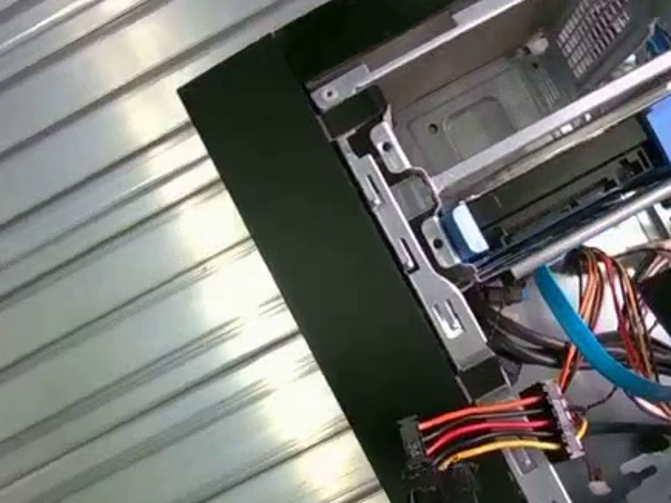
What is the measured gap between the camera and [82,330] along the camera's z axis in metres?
0.38

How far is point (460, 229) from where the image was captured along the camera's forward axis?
7.68 inches

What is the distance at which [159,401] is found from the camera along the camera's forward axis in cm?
36.9

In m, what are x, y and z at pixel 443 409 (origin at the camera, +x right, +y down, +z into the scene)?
(0.034, 0.049, 0.188)

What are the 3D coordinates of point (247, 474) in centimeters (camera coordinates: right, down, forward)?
(-5.1, 13.0, 36.1)

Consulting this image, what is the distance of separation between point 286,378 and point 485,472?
19.4 cm

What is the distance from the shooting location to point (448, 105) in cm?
33.4

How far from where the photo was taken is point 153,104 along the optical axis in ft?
1.23

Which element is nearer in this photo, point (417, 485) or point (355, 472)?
point (417, 485)

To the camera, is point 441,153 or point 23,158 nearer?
point 441,153

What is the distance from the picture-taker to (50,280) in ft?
1.24

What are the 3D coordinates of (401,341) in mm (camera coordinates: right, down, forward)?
(21, 29, 193)

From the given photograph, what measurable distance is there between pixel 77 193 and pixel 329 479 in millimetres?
226

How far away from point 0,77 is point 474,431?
35.4 centimetres

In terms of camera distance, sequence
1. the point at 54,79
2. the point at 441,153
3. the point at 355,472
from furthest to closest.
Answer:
the point at 54,79
the point at 355,472
the point at 441,153

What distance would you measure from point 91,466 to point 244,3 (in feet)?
0.95

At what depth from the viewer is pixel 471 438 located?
0.18 meters

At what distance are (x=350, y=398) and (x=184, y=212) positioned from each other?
21.4cm

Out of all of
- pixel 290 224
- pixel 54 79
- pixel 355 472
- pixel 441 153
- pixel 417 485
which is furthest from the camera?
pixel 54 79

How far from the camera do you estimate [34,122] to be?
0.38 metres

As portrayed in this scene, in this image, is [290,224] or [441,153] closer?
[290,224]

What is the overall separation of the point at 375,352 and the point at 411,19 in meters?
0.11

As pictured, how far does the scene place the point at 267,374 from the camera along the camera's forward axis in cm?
36.3
